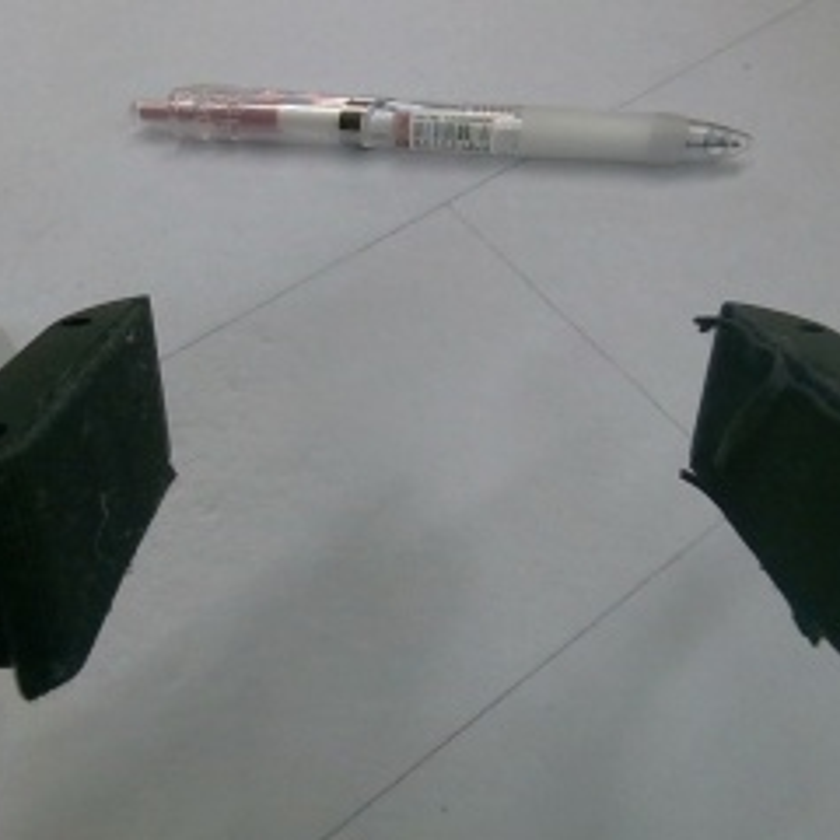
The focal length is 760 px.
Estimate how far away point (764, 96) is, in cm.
19.1
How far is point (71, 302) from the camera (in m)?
0.168
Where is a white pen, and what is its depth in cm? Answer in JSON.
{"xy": [208, 113], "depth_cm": 18.8}
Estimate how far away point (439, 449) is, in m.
0.147
